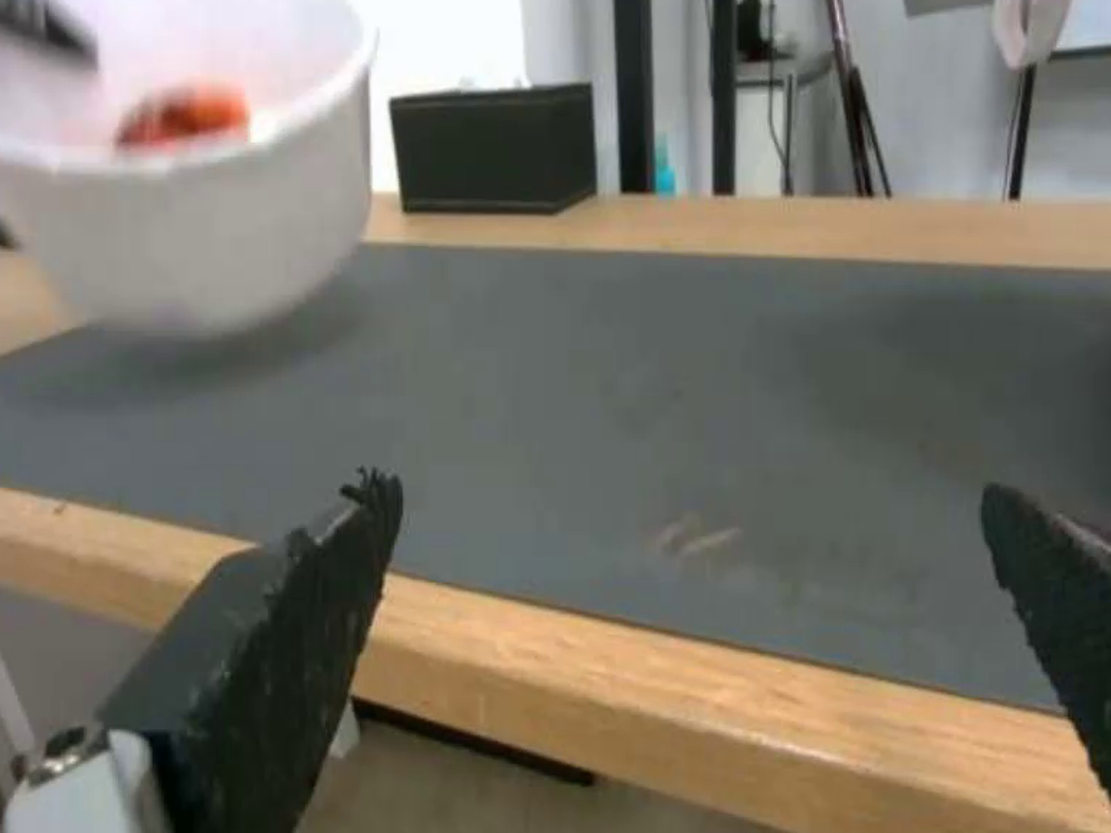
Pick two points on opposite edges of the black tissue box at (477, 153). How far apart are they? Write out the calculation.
True span ~ 22.2 cm
Edges: (398, 159), (593, 146)
Apparent span = sqrt((593 - 398)**2 + (159 - 146)**2) = 195 px
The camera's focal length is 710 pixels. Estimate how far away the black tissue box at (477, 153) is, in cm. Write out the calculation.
Distance = focal length * true span / apparent span = 710 * 22.2 / 195 = 80.8 cm
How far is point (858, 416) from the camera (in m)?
0.334
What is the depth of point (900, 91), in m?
2.665
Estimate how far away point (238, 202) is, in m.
0.365
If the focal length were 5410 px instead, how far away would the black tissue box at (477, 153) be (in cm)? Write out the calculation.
Distance = focal length * true span / apparent span = 5410 * 22.2 / 195 = 615.9 cm
